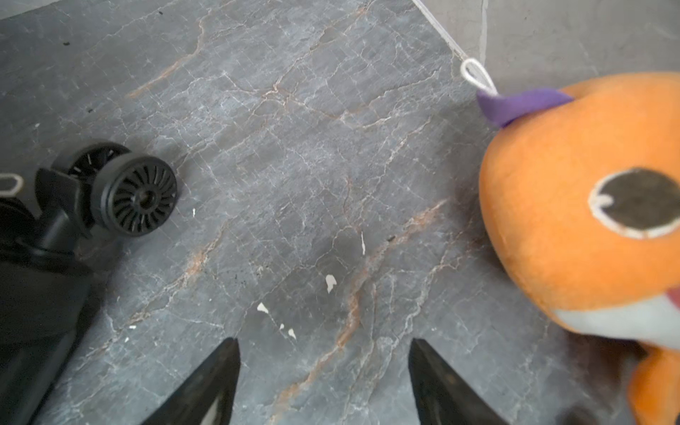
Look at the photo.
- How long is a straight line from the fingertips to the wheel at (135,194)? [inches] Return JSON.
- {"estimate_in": 5.7}
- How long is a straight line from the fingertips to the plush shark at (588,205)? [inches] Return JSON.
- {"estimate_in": 4.6}
